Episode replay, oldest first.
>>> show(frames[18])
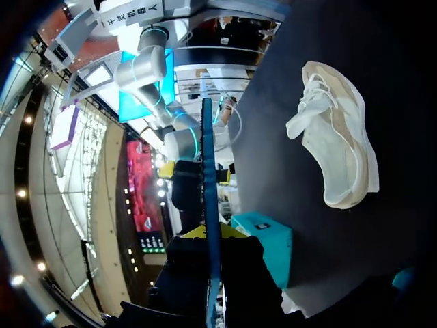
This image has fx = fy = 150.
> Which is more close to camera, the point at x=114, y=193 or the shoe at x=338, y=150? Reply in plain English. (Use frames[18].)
The shoe at x=338, y=150 is nearer the lens.
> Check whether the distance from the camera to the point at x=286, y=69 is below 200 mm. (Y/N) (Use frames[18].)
N
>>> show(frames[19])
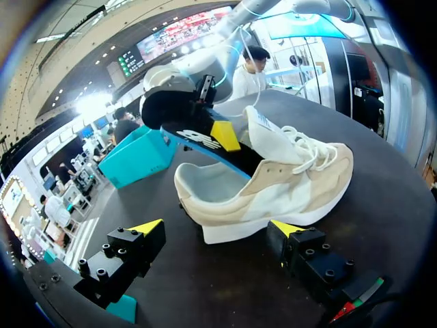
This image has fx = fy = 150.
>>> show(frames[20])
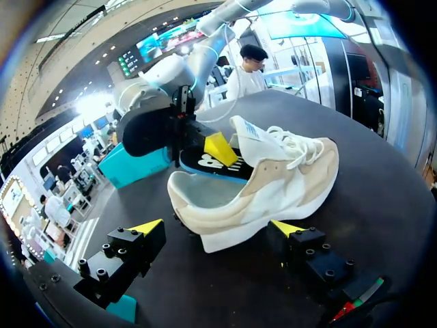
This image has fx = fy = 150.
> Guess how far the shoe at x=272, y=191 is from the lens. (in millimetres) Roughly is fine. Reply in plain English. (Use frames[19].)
Approximately 146 mm.
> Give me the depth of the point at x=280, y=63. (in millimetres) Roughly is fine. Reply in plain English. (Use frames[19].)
I'd say 3475 mm.
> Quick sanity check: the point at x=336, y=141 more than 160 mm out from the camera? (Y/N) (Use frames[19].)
Y
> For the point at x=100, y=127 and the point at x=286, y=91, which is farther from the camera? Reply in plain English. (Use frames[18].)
The point at x=100, y=127 is farther.
